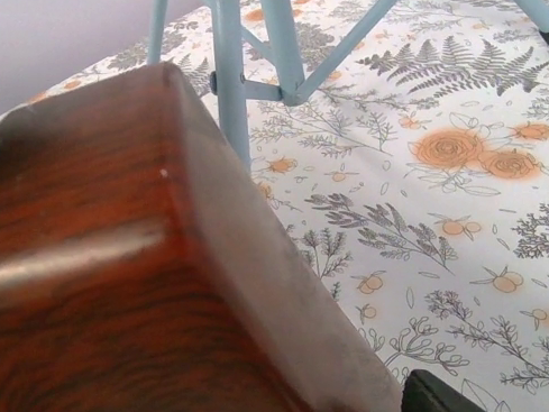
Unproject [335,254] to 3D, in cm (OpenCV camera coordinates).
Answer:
(3.6, 3.0, 29.7)

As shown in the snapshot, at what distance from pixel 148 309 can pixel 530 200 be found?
0.302 m

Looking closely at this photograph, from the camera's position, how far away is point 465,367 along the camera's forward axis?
22.8 cm

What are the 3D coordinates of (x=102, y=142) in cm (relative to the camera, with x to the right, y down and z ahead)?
(-1.9, -0.7, 5.3)

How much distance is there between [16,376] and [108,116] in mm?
31

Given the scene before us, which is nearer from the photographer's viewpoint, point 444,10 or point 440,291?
point 440,291

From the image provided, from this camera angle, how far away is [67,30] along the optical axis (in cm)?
63.9

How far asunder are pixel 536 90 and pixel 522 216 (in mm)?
137

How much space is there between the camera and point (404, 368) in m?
0.234

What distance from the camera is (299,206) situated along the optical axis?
337mm

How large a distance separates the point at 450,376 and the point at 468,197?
0.125 metres

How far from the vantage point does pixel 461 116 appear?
37.3cm

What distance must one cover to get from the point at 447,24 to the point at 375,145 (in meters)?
0.198

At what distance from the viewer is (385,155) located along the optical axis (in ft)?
1.174

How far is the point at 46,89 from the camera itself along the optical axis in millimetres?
647

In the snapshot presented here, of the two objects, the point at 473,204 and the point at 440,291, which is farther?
the point at 473,204

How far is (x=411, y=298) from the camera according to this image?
263mm

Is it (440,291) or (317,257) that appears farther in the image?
(317,257)

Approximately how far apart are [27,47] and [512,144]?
0.579m

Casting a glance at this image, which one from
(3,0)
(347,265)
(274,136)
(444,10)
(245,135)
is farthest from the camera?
(3,0)

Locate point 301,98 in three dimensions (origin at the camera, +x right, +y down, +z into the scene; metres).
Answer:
(0.019, -0.078, 0.358)

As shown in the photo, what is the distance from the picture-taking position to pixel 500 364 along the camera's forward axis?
226 millimetres

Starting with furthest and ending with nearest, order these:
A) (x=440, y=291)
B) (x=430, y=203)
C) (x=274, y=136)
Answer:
(x=274, y=136) > (x=430, y=203) > (x=440, y=291)
